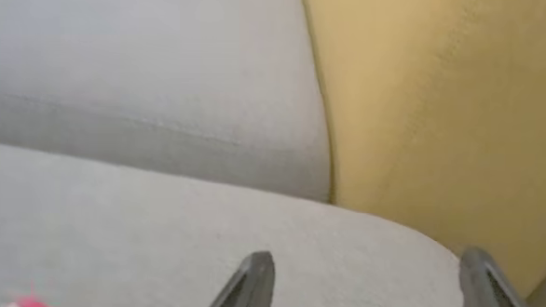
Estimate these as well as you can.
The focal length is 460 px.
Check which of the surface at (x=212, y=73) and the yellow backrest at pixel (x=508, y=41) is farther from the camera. the surface at (x=212, y=73)
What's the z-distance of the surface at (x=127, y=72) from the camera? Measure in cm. 49.5 cm
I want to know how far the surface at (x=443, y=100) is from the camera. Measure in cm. 41.5 cm
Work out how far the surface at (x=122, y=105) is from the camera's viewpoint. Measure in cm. 46.7 cm
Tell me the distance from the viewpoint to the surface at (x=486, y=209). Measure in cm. 46.6 cm
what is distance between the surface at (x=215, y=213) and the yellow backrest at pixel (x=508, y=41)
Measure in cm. 27.6 cm
